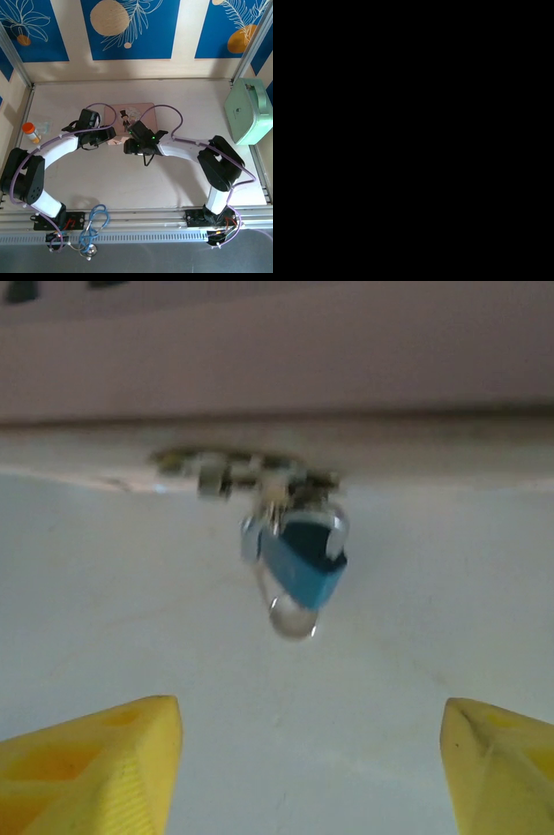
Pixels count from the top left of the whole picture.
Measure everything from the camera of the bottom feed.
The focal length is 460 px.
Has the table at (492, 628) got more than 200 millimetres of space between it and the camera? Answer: no
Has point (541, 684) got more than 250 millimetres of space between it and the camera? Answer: no
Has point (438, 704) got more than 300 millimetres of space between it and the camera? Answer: no
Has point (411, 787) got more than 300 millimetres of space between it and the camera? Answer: no
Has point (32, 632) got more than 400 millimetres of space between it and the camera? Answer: no
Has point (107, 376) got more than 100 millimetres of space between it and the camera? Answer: no
